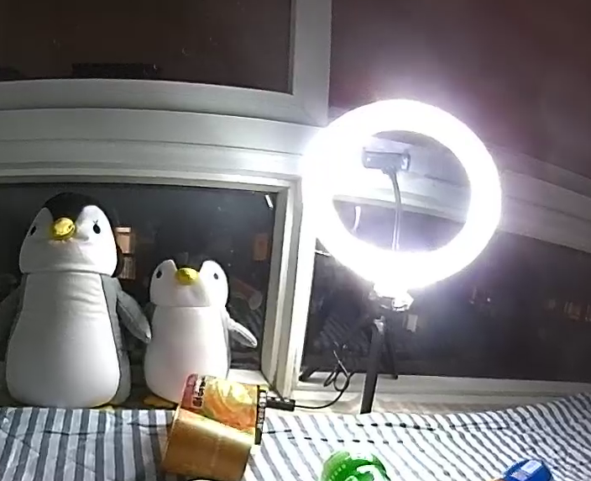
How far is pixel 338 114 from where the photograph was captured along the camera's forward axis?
31.09 inches

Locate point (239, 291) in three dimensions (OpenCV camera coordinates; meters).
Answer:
(-0.088, 0.080, 0.811)

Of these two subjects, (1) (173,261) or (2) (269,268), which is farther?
(2) (269,268)

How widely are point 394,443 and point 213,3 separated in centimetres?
67.7

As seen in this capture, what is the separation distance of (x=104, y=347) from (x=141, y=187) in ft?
0.832

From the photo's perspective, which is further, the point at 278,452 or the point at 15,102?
the point at 15,102

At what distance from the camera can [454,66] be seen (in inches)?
33.46

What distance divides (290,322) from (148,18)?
0.511 metres

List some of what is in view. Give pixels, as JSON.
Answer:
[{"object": "ring light", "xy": [402, 201]}]

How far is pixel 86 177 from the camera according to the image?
696mm

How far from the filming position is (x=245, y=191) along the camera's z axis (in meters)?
0.797

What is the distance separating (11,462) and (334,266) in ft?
1.801

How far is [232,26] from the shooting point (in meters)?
0.737

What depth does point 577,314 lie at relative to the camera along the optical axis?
1.017 meters

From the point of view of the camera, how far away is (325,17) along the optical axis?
0.758 metres

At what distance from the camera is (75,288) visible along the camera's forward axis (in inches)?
24.02

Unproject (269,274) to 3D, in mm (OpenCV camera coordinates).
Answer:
(-40, 53, 812)
